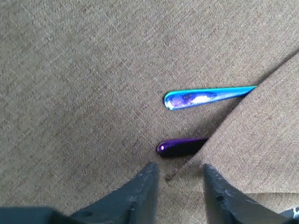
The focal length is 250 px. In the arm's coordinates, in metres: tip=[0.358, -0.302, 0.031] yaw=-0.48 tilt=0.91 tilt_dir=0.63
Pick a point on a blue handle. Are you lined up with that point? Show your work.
Blue handle: at (203, 97)
Where the gripper would land, going straight down: (168, 166)
Offset right in the image: about 0.023 m
Offset up in the image: about 0.046 m
Image right, in the arm's axes = (cos(yaw), sin(yaw)) = (cos(-0.48), sin(-0.48)) = (0.887, -0.462)
Image up, in the arm's axes = (-sin(yaw), cos(yaw)) = (0.462, 0.887)
Move = offset right * image right + offset up * image up = 0.023 * (0.887, -0.462) + 0.046 * (0.462, 0.887) = (0.042, 0.030) m
New position = tip + move = (0.358, -0.302) + (0.042, 0.030) = (0.400, -0.272) m
Distance to move = sqrt(0.042^2 + 0.030^2) = 0.052 m
Lined up (within 0.02 m)? 0.052 >= 0.02, so no
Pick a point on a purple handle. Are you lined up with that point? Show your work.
Purple handle: at (179, 148)
Where the gripper would land, going straight down: (168, 166)
Offset right in the image: about 0.005 m
Offset up in the image: about 0.013 m
Image right, in the arm's axes = (cos(yaw), sin(yaw)) = (cos(-0.48), sin(-0.48)) = (0.887, -0.462)
Image up, in the arm's axes = (-sin(yaw), cos(yaw)) = (0.462, 0.887)
Move = offset right * image right + offset up * image up = 0.005 * (0.887, -0.462) + 0.013 * (0.462, 0.887) = (0.010, 0.009) m
New position = tip + move = (0.358, -0.302) + (0.010, 0.009) = (0.368, -0.293) m
Distance to move = sqrt(0.010^2 + 0.009^2) = 0.013 m
Lined up (within 0.02 m)? 0.013 < 0.02, so yes
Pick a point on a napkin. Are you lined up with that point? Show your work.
Napkin: at (74, 77)
Where the gripper would land, going straight down: (168, 166)
Offset right in the image: about -0.056 m
Offset up in the image: about 0.052 m
Image right, in the arm's axes = (cos(yaw), sin(yaw)) = (cos(-0.48), sin(-0.48)) = (0.887, -0.462)
Image up, in the arm's axes = (-sin(yaw), cos(yaw)) = (0.462, 0.887)
Move = offset right * image right + offset up * image up = -0.056 * (0.887, -0.462) + 0.052 * (0.462, 0.887) = (-0.026, 0.072) m
New position = tip + move = (0.358, -0.302) + (-0.026, 0.072) = (0.332, -0.230) m
Distance to move = sqrt((-0.026)^2 + 0.072^2) = 0.077 m
Lined up (within 0.02 m)? 0.077 >= 0.02, so no
